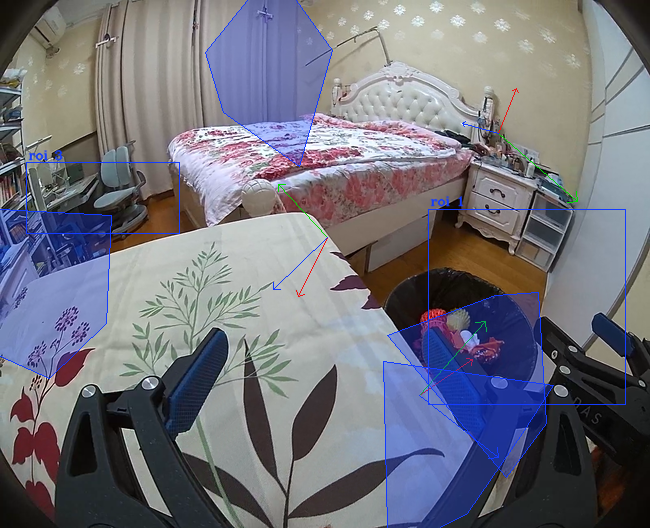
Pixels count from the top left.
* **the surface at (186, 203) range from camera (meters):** 1.71
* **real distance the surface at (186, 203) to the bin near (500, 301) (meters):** 2.02
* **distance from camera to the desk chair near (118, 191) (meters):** 1.66
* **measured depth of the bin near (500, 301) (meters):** 0.38
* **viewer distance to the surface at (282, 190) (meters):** 0.68
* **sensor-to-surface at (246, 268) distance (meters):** 0.32
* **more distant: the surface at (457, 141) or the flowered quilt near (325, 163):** surface at (457, 141)
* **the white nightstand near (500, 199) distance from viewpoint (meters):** 1.41
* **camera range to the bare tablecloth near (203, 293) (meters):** 0.28
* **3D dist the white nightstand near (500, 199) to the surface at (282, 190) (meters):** 1.55
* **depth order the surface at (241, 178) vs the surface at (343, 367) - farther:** surface at (241, 178)
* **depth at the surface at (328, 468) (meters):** 0.13
